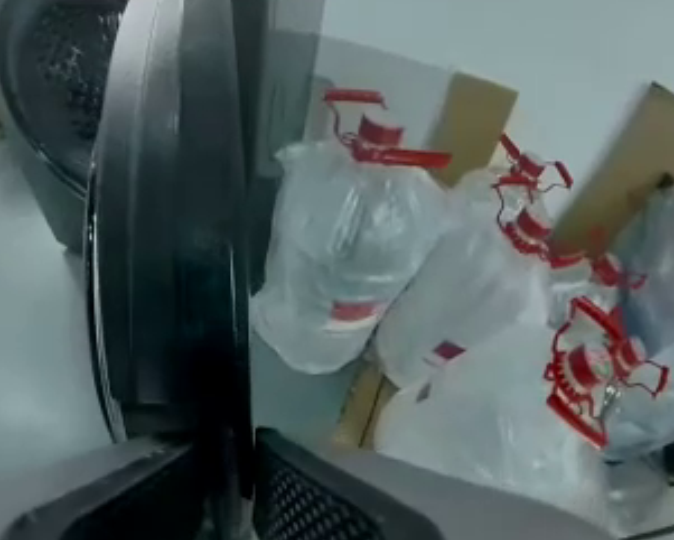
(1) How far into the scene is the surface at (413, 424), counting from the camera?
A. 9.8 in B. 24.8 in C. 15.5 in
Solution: B. 24.8 in
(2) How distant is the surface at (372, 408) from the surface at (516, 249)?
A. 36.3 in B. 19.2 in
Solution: B. 19.2 in
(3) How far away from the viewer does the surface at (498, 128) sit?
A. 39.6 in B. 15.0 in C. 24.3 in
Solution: A. 39.6 in
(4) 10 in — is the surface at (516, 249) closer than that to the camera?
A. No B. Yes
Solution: A. No
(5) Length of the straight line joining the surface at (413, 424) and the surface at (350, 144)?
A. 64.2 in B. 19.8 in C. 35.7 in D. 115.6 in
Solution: B. 19.8 in
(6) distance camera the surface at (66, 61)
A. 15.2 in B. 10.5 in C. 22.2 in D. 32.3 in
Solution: A. 15.2 in
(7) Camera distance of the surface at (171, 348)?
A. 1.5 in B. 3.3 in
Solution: B. 3.3 in
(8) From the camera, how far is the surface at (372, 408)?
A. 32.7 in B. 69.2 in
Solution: A. 32.7 in
